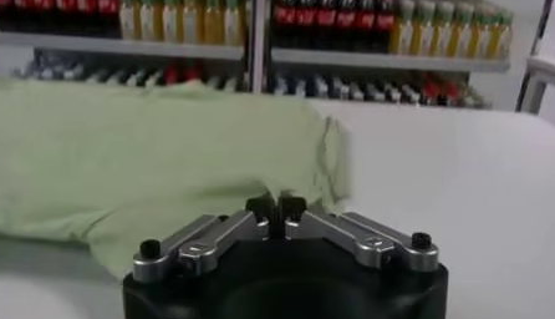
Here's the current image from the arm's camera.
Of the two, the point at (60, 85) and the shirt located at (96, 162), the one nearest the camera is the shirt located at (96, 162).
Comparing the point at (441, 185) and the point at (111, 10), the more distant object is the point at (111, 10).
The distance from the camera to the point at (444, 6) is 140.7cm.
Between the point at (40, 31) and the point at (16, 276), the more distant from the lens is the point at (40, 31).
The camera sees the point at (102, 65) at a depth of 167.9cm.
